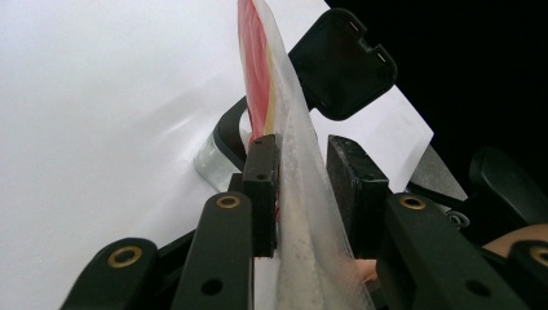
**Question:** Tell me the distance between the surface at (367, 92) and the surface at (92, 237). (in cm) Round it.
**Answer:** 24 centimeters.

**Question:** Say the depth of the surface at (114, 101). (in cm) Round it.
**Answer:** 25 centimeters.

**Question:** Who's closer to the camera, the surface at (269, 220) or the surface at (49, 63)?
**Answer:** The surface at (269, 220).

**Question:** what depth is the surface at (348, 75) at
(in cm) Round it.
**Answer:** 21 centimeters.

**Question:** For this image, is the surface at (92, 237) less than 30 centimeters away from the camera? Reply YES or NO.
**Answer:** YES.

**Question:** Say the depth of the surface at (367, 92). (in cm) Round it.
**Answer:** 21 centimeters.

**Question:** what's the real distance the surface at (114, 101) to the surface at (312, 51)
(in cm) Round it.
**Answer:** 18 centimeters.

